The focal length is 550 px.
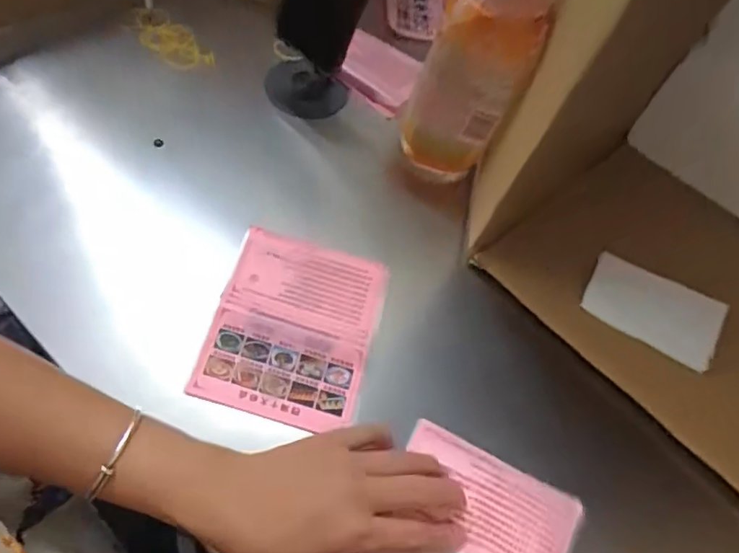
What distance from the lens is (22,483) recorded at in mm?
361

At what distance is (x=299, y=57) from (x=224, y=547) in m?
0.464

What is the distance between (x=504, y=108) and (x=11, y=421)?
0.424 metres

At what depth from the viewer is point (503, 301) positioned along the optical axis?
0.467m

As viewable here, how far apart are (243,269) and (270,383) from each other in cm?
10.0

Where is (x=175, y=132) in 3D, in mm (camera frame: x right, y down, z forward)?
(-290, -211, 802)

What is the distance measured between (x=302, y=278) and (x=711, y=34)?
394 millimetres

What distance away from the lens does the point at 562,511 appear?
1.218 ft

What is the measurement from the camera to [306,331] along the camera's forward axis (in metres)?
0.412

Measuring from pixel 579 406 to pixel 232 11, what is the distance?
693mm

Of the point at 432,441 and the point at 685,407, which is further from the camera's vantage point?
the point at 685,407

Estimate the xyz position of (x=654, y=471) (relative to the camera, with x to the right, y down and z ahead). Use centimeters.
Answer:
(21.7, 15.3, 44.8)

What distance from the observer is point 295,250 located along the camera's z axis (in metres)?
0.449

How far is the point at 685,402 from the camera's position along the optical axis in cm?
45.5

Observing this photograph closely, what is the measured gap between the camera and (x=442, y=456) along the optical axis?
38.3 centimetres

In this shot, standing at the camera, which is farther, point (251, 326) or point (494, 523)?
point (251, 326)

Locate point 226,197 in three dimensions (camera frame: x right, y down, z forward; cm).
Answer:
(-24.1, -12.9, 90.9)

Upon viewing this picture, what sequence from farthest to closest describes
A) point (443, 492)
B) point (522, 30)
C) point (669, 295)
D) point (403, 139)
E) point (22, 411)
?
point (403, 139)
point (669, 295)
point (522, 30)
point (443, 492)
point (22, 411)

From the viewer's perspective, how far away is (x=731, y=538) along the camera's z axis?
0.436 m

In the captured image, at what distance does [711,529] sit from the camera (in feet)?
1.440

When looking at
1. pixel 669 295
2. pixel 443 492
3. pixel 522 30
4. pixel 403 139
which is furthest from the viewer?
pixel 403 139

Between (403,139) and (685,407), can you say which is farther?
(403,139)

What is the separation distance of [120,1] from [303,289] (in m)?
0.429
